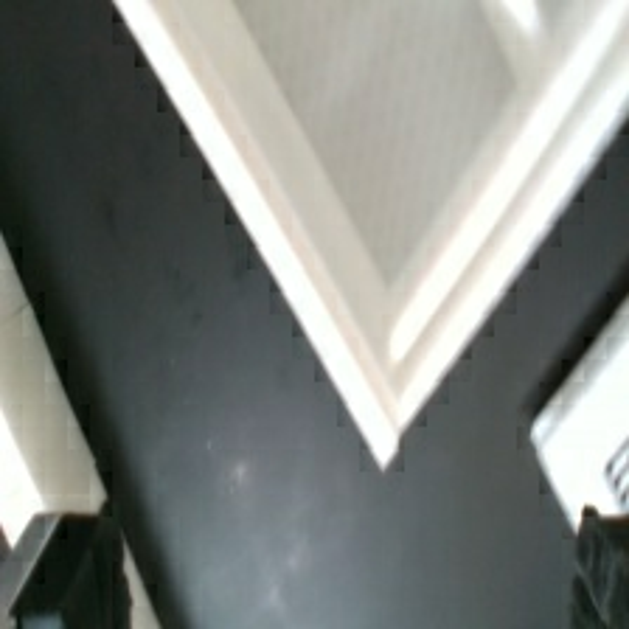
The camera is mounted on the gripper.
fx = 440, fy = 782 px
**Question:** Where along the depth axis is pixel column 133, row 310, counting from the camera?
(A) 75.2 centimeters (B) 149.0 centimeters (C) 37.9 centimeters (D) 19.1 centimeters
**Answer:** D

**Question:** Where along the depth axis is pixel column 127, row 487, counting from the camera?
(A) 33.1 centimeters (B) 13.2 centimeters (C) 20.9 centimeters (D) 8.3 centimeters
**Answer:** C

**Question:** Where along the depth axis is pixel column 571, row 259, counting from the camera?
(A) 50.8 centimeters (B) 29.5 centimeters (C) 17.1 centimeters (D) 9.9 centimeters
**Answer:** C

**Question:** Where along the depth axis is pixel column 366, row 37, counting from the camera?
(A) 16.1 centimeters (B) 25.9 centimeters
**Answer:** A

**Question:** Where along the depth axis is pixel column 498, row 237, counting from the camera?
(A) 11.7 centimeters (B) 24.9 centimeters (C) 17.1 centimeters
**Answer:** A

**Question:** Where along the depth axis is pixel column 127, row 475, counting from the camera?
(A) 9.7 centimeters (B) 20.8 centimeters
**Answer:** B

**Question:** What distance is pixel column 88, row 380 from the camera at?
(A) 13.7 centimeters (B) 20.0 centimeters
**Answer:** B

